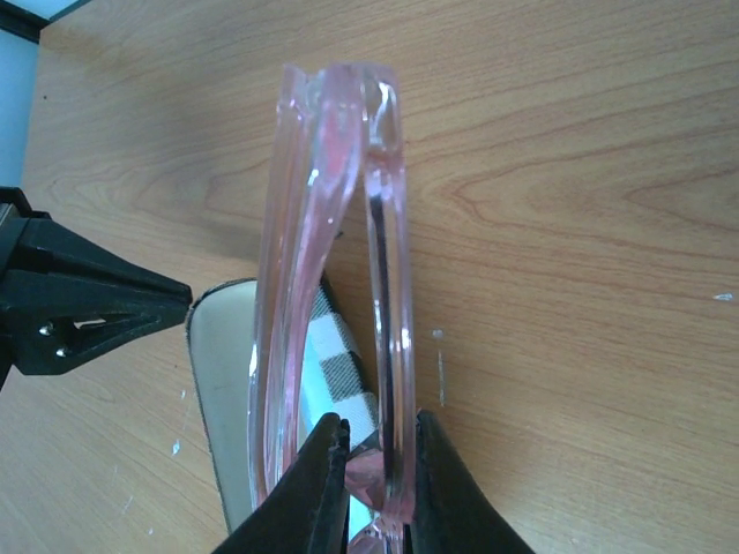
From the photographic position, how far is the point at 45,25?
0.603 m

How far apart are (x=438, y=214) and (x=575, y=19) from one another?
0.304 feet

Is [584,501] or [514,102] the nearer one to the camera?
[584,501]

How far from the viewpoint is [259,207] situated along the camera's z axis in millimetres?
280

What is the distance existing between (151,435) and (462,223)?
0.936 feet

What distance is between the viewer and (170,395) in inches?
12.77

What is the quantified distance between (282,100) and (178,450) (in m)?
0.245

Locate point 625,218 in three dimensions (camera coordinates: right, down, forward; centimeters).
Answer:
(9.1, -2.0, 15.9)

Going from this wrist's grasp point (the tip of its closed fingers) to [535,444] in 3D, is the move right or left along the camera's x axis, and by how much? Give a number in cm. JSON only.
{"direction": "right", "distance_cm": 6.2}

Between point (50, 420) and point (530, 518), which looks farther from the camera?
point (50, 420)

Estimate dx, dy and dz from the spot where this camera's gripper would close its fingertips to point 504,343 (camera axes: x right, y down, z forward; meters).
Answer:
(0.053, -0.005, 0.086)

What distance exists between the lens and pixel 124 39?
0.419 meters

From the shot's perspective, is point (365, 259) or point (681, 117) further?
point (365, 259)

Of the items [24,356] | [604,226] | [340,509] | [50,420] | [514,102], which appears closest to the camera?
[340,509]

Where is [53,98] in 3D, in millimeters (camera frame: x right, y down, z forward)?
(-370, -207, 524)

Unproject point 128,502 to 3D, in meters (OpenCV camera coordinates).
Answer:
(-0.188, 0.178, 0.349)

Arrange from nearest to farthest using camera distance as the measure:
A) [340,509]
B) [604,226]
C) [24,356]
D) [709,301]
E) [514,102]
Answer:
1. [340,509]
2. [709,301]
3. [604,226]
4. [514,102]
5. [24,356]

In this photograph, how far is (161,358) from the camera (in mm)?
336

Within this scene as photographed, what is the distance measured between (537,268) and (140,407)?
1.040 feet

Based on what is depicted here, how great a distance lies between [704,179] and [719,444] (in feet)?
0.276

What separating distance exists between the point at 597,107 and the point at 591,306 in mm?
74

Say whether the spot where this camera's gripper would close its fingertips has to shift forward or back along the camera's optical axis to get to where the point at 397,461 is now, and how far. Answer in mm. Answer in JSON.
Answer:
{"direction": "back", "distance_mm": 25}

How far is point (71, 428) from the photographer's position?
1.391 feet

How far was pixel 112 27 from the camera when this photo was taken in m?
0.437

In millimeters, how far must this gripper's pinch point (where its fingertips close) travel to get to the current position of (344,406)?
73

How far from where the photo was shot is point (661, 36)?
0.512 feet

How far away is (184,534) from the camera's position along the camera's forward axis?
302 millimetres
